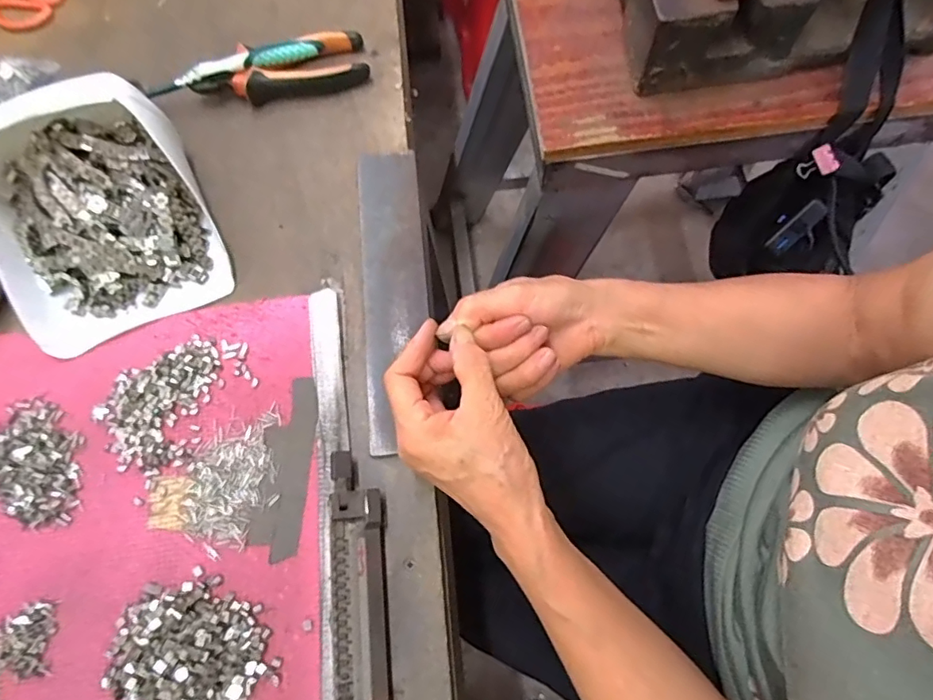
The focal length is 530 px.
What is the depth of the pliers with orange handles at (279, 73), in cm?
46.9
